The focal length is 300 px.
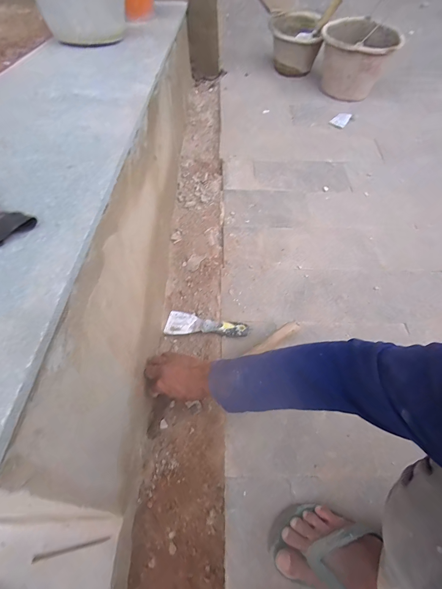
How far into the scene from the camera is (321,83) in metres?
1.24

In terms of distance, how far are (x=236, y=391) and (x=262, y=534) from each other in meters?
0.24

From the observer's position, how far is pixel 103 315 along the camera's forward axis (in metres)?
0.36

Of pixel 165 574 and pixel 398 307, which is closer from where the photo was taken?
pixel 165 574

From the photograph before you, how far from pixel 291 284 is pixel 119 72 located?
23.32 inches

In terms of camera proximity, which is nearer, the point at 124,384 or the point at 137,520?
the point at 124,384

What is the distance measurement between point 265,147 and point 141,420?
908 mm

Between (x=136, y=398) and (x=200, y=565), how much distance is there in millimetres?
279

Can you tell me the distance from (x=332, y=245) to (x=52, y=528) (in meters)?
0.82

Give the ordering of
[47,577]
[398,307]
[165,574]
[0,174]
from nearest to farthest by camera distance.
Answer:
[0,174] → [47,577] → [165,574] → [398,307]

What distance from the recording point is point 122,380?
0.43 m

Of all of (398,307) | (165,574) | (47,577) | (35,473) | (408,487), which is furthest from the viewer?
(398,307)

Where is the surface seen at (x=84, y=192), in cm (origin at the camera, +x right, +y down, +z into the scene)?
(-15.2, -11.3, 33.3)

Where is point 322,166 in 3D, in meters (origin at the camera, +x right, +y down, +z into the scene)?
(0.332, -0.421, 0.984)

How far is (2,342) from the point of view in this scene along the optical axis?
0.21 m

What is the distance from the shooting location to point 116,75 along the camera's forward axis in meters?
0.60

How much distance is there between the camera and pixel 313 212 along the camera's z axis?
879 mm

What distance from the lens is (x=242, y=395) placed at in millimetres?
443

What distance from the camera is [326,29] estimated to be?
111.1 cm

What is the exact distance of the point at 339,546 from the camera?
1.419 feet

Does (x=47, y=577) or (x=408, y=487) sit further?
(x=47, y=577)

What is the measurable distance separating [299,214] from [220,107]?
61.6cm

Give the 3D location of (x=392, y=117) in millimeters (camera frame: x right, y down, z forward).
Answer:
(658, -681, 1151)
